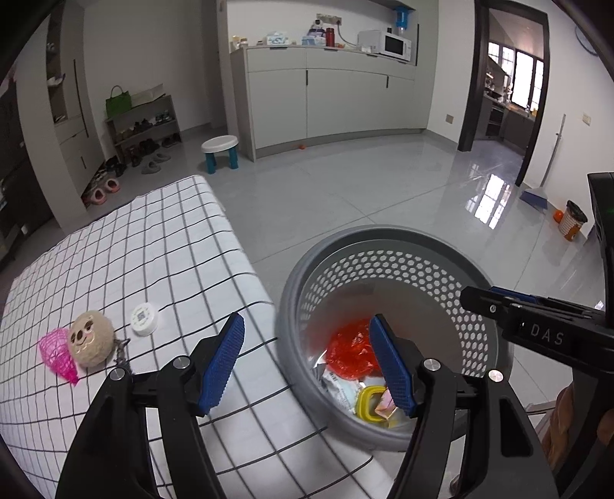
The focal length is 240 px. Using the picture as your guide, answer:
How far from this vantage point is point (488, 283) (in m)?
0.228

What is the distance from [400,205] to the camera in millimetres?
1162

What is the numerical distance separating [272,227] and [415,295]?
801 millimetres

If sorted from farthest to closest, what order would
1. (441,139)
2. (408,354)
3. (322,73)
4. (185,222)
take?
(441,139), (322,73), (185,222), (408,354)

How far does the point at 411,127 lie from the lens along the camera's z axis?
6.865 feet

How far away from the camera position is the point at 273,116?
1.379 m

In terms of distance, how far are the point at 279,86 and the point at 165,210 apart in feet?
4.409

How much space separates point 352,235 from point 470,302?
6.60 inches

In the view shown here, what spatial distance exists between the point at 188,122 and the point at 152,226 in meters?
2.733

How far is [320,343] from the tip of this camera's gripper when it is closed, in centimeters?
27.3

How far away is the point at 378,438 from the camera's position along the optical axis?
0.125m

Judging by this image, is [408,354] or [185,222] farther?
[185,222]

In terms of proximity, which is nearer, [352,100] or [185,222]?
[185,222]

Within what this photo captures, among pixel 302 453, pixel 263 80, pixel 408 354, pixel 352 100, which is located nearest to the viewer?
pixel 408 354

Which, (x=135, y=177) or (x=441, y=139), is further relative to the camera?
(x=441, y=139)

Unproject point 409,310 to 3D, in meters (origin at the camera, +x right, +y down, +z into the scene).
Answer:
(0.167, 0.088, 0.354)

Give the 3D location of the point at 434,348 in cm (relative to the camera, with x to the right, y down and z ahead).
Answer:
(20.4, 14.7, 31.9)

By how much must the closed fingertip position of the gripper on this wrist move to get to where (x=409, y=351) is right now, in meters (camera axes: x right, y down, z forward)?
(0.041, 0.003, -0.047)

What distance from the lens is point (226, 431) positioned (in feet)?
0.485

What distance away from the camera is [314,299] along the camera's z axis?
296 mm

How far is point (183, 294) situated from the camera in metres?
0.247

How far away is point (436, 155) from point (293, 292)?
7.225 ft

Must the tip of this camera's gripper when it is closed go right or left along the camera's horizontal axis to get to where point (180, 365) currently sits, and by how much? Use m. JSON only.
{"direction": "left", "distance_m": 0.045}

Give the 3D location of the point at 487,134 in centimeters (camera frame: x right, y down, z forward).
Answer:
(295.8, -200.9, 260.8)

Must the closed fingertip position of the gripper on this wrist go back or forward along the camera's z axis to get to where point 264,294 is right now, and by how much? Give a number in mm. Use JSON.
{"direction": "forward", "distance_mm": 122}

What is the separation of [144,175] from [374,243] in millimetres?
2096

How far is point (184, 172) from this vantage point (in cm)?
152.1
